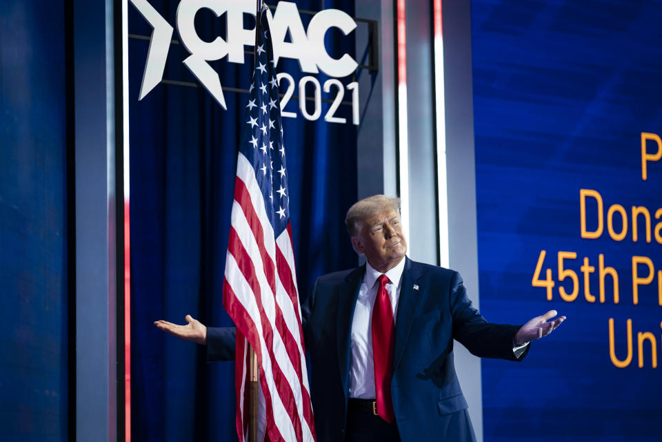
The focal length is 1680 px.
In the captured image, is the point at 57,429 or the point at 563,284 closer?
the point at 57,429

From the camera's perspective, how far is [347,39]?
762 centimetres

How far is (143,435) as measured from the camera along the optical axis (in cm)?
661

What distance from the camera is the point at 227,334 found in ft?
18.8

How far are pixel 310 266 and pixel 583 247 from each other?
157 centimetres

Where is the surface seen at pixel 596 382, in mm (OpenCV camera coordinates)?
(1250, 759, 7918)

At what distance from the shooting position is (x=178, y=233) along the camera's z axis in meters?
6.86

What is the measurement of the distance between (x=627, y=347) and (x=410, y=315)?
273 centimetres

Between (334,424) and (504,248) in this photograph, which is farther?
(504,248)

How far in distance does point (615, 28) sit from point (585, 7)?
23 cm

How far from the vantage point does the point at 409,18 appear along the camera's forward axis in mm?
7687

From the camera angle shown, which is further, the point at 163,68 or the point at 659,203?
the point at 659,203

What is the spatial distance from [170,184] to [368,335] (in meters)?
1.46

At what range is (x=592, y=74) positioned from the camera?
839 cm

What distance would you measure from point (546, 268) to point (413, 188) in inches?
33.7

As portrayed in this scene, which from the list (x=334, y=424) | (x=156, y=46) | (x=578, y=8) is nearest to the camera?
(x=334, y=424)

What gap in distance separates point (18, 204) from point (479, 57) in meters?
3.55

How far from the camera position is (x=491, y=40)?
802 centimetres

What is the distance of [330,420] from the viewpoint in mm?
5719

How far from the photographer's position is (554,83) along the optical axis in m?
8.22

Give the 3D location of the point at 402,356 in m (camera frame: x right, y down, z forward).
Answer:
(0.24, 0.45, 5.57)

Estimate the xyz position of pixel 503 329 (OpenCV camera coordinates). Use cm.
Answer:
(55, 35, 536)

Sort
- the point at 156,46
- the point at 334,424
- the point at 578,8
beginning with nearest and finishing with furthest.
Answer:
the point at 334,424 < the point at 156,46 < the point at 578,8
